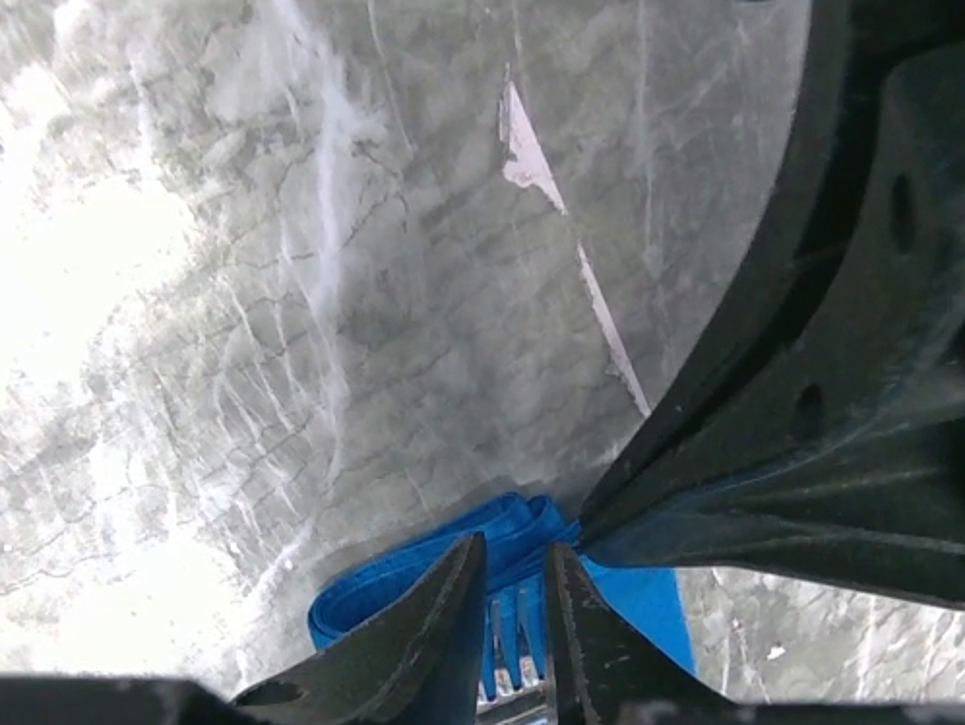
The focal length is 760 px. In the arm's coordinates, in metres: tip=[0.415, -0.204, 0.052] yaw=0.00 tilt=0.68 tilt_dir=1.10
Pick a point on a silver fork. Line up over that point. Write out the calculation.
Silver fork: pixel (514, 722)
Going straight down, the gripper lands at: (467, 498)
Error right in the picture ≈ 0.008 m
Error up in the picture ≈ -0.057 m
Picture right, in the arm's axes = (cos(yaw), sin(yaw)) = (cos(0.00), sin(0.00)) = (1.000, 0.000)
Picture up, in the arm's axes = (-sin(yaw), cos(yaw)) = (0.000, 1.000)
Move = error right × picture right + error up × picture up = 0.008 × (1.000, 0.000) + (-0.057) × (0.000, 1.000) = (0.008, -0.057) m
Goal = tip + move = (0.415, -0.204) + (0.008, -0.057) = (0.423, -0.261) m
Length of the move = √(0.008² + (-0.057)²) = 0.058 m
Lined up before the move (within 0.02 m)? 0.058 ≥ 0.02, so no
